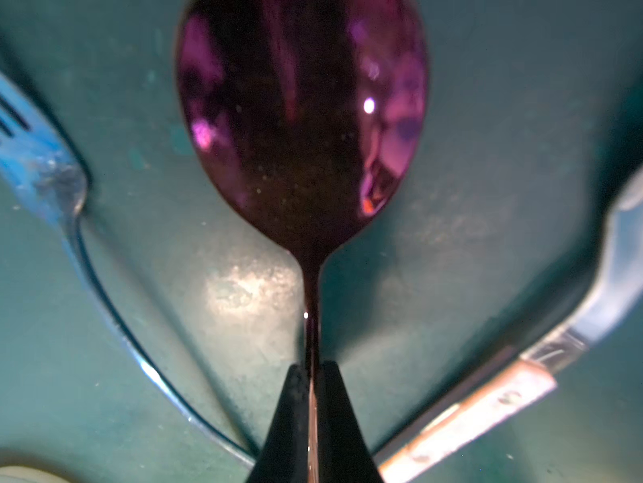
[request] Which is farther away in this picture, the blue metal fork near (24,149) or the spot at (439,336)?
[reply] the spot at (439,336)
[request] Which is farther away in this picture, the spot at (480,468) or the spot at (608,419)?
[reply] the spot at (480,468)
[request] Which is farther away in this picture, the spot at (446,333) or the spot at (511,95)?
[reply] the spot at (446,333)
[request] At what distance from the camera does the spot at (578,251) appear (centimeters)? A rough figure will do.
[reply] Estimated at 7 centimeters.
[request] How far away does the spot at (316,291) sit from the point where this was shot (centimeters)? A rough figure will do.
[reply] 8 centimeters or so.
